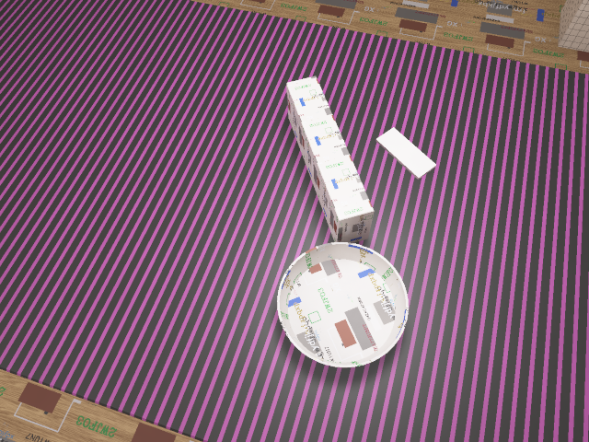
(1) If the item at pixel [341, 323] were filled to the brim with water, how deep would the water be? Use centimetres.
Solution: ~2.4 centimeters
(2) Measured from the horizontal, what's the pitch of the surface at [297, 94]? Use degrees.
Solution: ~1°
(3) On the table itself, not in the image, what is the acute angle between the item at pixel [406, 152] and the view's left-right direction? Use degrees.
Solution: ~52°
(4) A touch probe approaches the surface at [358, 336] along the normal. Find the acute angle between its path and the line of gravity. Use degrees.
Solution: ~0°
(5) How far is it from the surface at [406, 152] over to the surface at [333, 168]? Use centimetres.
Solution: ~13.7 centimeters
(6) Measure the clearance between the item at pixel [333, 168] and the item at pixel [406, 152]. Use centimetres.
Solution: ~6.1 centimeters
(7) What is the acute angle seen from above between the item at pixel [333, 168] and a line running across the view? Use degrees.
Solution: ~74°
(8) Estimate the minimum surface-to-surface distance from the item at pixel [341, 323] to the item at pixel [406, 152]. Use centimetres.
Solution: ~13.3 centimeters
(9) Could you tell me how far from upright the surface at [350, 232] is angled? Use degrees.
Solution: ~0°
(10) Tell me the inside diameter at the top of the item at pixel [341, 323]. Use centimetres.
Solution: ~13.5 centimeters
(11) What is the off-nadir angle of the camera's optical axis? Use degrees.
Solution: ~29°
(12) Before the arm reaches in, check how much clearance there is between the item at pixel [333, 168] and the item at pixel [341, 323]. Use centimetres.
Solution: ~0.6 centimeters
